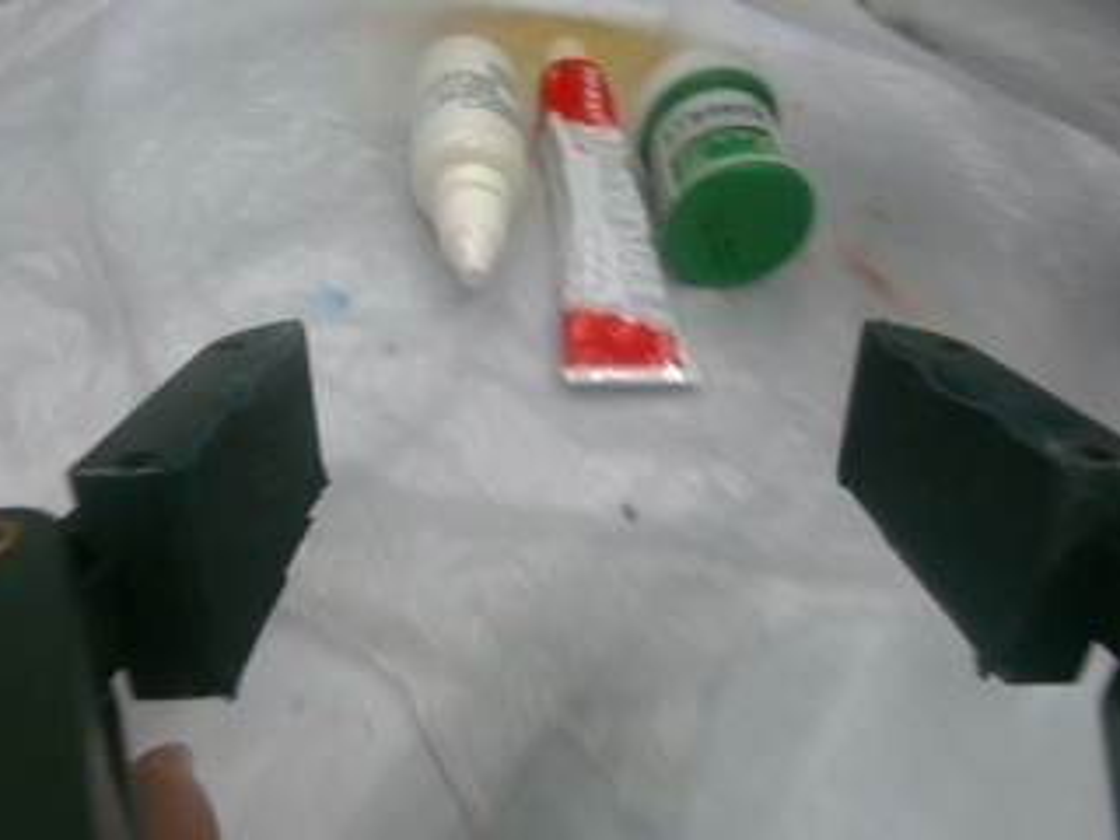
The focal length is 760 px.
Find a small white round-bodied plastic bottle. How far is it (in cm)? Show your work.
Location: (467, 162)
Edges: (411, 161), (526, 161)
Span in the image = 526 - 411 = 115 px
Actual span ≈ 3.1 cm
Distance from the camera = focal length · actual span / span in the image = 760 · 3.1 / 115 = 20.5 cm
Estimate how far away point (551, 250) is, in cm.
20.6
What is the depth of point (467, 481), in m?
0.164
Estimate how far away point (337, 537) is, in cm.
15.3
